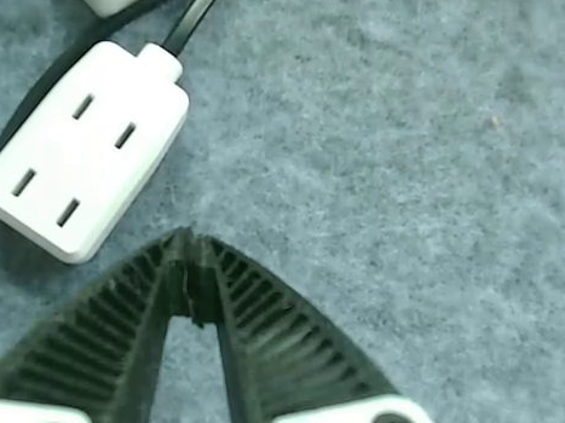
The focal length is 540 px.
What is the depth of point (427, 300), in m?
0.152
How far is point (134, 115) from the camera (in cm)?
12.9
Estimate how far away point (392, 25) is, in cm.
17.0
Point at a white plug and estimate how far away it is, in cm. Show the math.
Position in the image: (86, 151)
Opposite edges: (23, 235), (159, 47)
Apparent size = √((159 - 23)² + (235 - 47)²) = 232 px
Physical size ≈ 5.7 cm
Depth = focal length · physical size / apparent size = 540 · 5.7 / 232 = 13.3 cm
